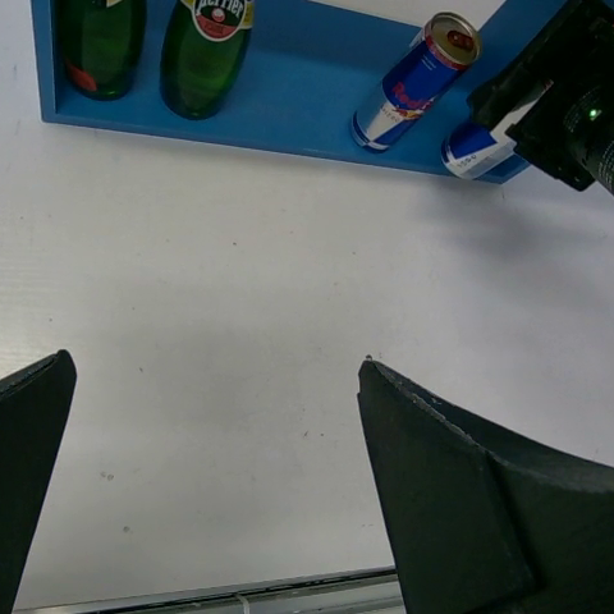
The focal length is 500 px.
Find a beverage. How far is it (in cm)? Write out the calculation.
Position in the image: (209, 31)
Endpoints: (163, 47), (242, 63)
Apparent span = sqrt((242 - 163)**2 + (63 - 47)**2) = 81 px
Actual span ~ 6.5 cm
Depth = focal length * actual span / apparent span = 500 * 6.5 / 81 = 40.1 cm
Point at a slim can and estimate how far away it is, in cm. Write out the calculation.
Position in the image: (445, 47)
Endpoints: (395, 66), (433, 101)
Apparent span = sqrt((433 - 395)**2 + (101 - 66)**2) = 52 px
Actual span ~ 4.5 cm
Depth = focal length * actual span / apparent span = 500 * 4.5 / 52 = 43.3 cm
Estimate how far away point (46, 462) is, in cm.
13.0
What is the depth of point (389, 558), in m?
0.41
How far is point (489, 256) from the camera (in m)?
0.54
